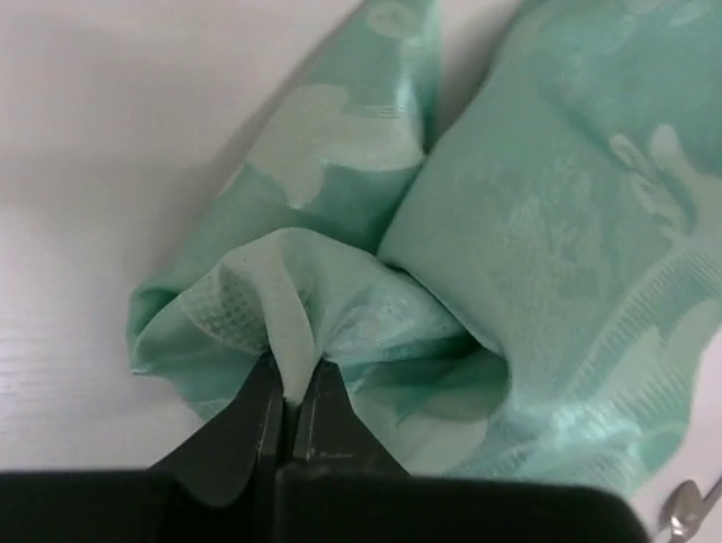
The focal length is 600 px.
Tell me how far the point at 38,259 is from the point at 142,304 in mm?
30

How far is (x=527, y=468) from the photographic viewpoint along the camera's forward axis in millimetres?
175

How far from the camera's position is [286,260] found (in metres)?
0.15

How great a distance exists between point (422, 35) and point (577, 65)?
6.0cm

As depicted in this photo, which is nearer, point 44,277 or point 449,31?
point 44,277

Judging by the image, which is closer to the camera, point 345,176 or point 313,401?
point 313,401

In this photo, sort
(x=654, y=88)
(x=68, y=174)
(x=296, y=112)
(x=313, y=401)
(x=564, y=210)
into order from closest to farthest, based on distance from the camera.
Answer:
(x=313, y=401) → (x=68, y=174) → (x=296, y=112) → (x=564, y=210) → (x=654, y=88)

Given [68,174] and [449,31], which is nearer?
[68,174]

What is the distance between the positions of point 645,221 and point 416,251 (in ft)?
0.28

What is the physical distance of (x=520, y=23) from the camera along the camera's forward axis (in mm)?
206

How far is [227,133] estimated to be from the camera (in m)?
0.17

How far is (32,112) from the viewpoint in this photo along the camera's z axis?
5.52 inches

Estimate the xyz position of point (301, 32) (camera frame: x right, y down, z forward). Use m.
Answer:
(-0.017, -0.067, 0.169)

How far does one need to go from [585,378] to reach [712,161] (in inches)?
4.31

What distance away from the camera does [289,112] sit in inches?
6.76

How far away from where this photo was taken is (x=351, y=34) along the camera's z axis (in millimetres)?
175

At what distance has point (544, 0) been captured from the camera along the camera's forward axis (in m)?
0.21

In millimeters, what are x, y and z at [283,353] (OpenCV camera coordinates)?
(-17, 17, 125)

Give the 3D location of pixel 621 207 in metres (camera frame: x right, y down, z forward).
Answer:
(0.085, -0.021, 0.202)

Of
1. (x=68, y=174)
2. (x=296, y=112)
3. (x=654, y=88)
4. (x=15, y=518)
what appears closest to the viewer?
(x=15, y=518)

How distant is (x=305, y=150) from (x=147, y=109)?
44mm

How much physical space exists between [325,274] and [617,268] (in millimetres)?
101

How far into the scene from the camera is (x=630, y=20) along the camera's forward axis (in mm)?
217
